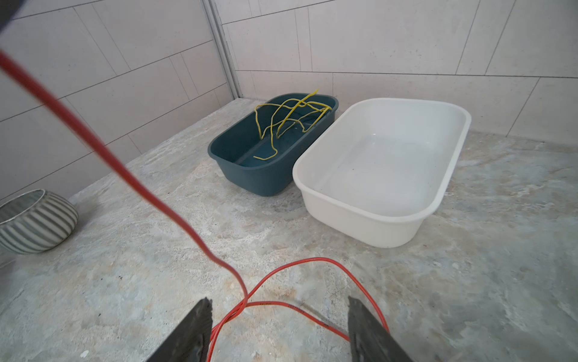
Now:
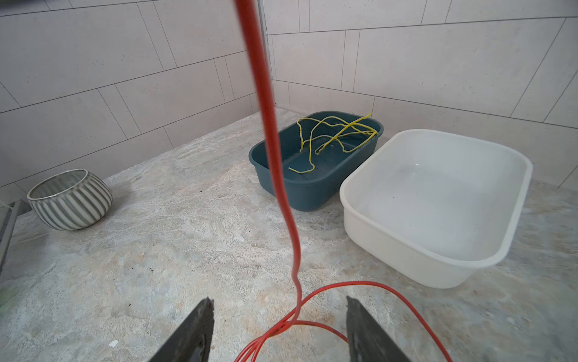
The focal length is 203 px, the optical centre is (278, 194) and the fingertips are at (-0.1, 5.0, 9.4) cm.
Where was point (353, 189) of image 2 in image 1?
[309, 167]
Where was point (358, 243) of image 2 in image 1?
[318, 219]
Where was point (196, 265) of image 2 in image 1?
[164, 265]
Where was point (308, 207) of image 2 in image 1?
[271, 191]
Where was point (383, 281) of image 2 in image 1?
[340, 251]
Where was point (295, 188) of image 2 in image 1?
[255, 175]
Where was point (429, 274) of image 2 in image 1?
[382, 236]
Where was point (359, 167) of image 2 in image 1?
[313, 144]
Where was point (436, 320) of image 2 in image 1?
[389, 277]
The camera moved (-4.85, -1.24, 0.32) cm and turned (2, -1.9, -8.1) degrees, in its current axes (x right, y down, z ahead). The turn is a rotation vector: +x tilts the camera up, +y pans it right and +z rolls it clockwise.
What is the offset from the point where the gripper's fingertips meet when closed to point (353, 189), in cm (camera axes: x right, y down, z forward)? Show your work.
In image 1: (309, 167)
Lens distortion: small
With the camera's turn undone = (309, 167) rotated by (-2, 1.9, 8.1) degrees = (319, 179)
Disparity in x = 319 - 353 = -34 px
Pixels from centre = 319 - 278 = 41 px
Depth = (focal length * move right - pixels from centre * move ahead) / disparity = (203 * (-4.85) - 41 * 0.32) / (-34) = (-984.55 - 13.12) / (-34) = -997.67 / (-34) = 29.3 cm
Right of the camera = (x - centre x) * depth / focal length = (353 - 278) * 29.3 / 203 = 10.8 cm
Down from the camera = (y - centre y) * depth / focal length = (189 - 194) * 29.3 / 203 = -0.7 cm
From the fingertips = (right, down, depth) - fingertips = (10.8, -0.7, 29.3) - (-0.1, 5.0, 9.4) = (10.9, -5.7, 19.9) cm
If I closed now, would that point be between the fingertips? no
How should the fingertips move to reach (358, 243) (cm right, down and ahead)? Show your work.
In image 1: (318, 219)
Lens distortion: small
With the camera's turn undone = (318, 219) rotated by (-2, 1.9, 8.1) degrees = (321, 232)
Disparity in x = 321 - 358 = -37 px
Pixels from centre = 321 - 278 = 43 px
Depth = (focal length * move right - pixels from centre * move ahead) / disparity = (203 * (-4.85) - 43 * 0.32) / (-37) = (-984.55 - 13.76) / (-37) = -998.31 / (-37) = 27.0 cm
Right of the camera: about 10.7 cm
Down from the camera: about 6.1 cm
From the fingertips = (right, down, depth) - fingertips = (10.7, 6.1, 27.0) - (-0.1, 5.0, 9.4) = (10.8, 1.1, 17.6) cm
If I closed now, would that point be between the fingertips? no
